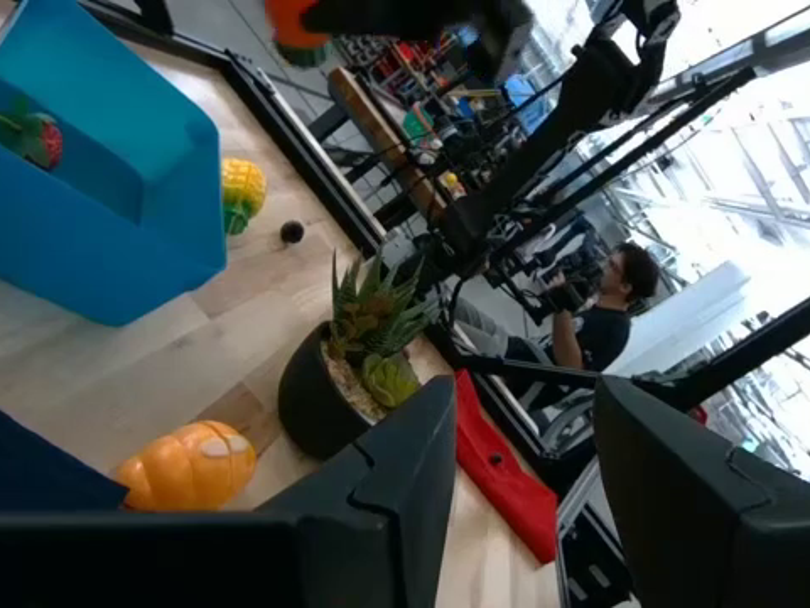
Quick one: lateral offset from the jaws to the dark blue cloth at (10,472) (cm)? left: 19.0 cm
How far forward until the jaws are level with the dark blue cloth at (10,472) (cm)? 7.4 cm
vertical offset, wrist-cam image, gripper line to the dark blue cloth at (10,472)
I need it in cm. down: 7.3 cm
